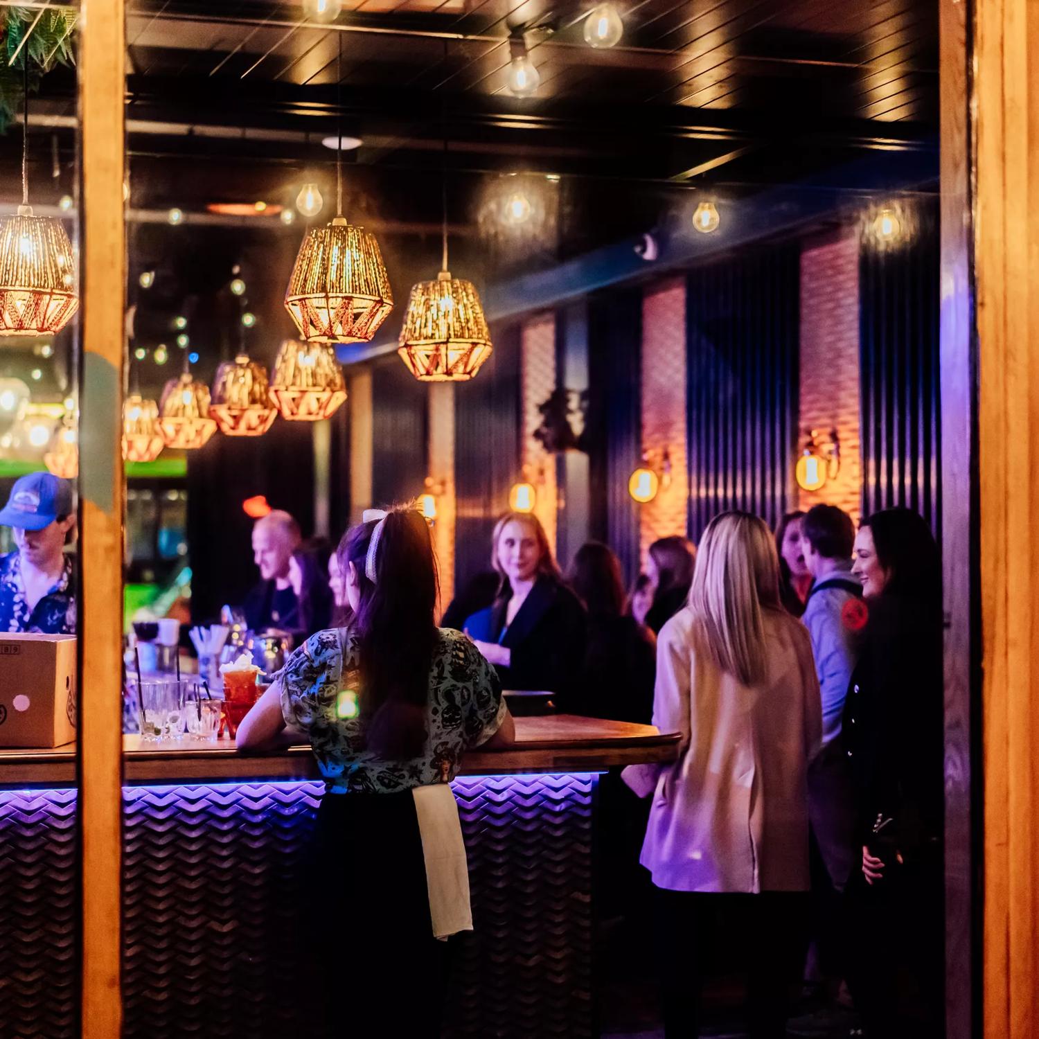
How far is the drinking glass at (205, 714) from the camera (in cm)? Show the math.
Edge pixels: (198, 679), (198, 740)
True size ~ 17.0 cm
Size in pixels = 740 - 679 = 61 px
Focal length ~ 1320 px
Distance = focal length * true size / size in pixels = 1320 * 17.0 / 61 = 367.9 cm
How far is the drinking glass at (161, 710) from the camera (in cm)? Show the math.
Edge pixels: (161, 678), (161, 742)
True size ~ 17.4 cm
Size in pixels = 742 - 678 = 64 px
Distance = focal length * true size / size in pixels = 1320 * 17.4 / 64 = 358.9 cm
